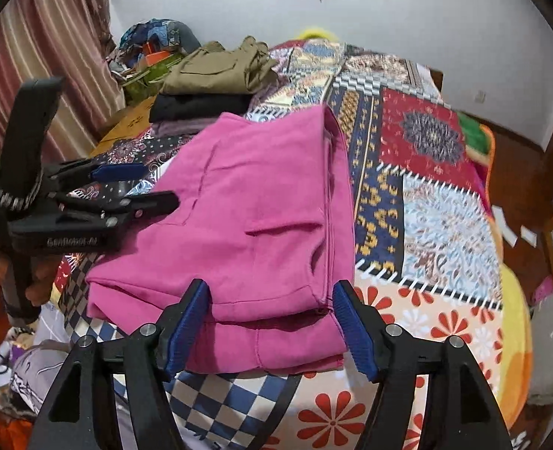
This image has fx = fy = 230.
what depth is the point at <410, 202> at
=> 0.222 meters.
Please report the distance between the lens and the point at <440, 185>.
=> 0.236 meters.
Distance to the point at <424, 170> exceeds distance to the point at <213, 418> by how much?
=> 0.162 meters.
The point at <295, 281> and the point at <433, 221>: which one is nearer to the camera?
=> The point at <295, 281>.
For this image, determine the depth of the point at <192, 239>.
=> 0.135 meters.
How far apart, point to point, are the point at <213, 418> and the point at <295, 281>?
=> 0.094 meters.
